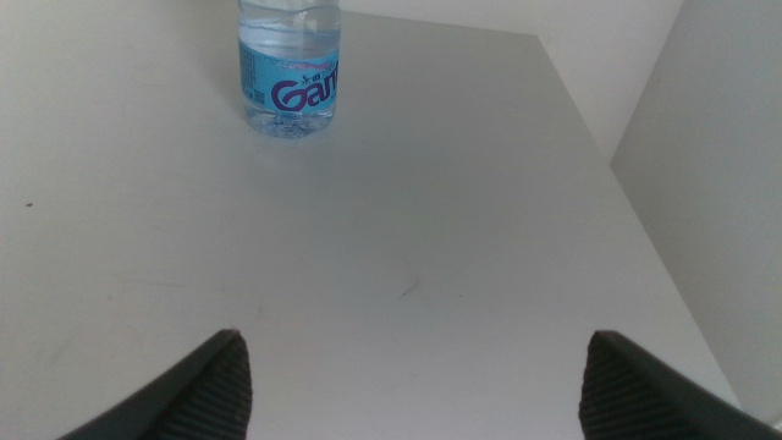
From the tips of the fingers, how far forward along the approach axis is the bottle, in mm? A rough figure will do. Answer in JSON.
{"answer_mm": 260}
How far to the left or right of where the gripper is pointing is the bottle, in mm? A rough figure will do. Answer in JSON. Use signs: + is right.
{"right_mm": -70}
